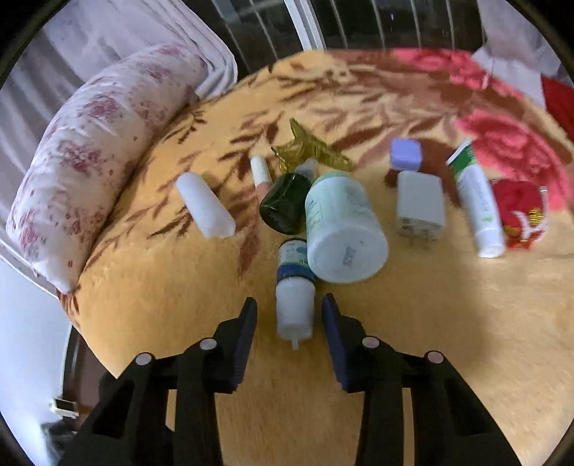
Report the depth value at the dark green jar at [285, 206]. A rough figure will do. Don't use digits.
Sixteen centimetres.
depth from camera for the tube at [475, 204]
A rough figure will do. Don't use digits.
Twelve centimetres.
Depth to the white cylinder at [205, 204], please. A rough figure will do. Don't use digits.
Nineteen centimetres.
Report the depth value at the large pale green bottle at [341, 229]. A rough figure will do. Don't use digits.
Eleven centimetres.
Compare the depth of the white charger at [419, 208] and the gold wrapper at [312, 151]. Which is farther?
The gold wrapper.
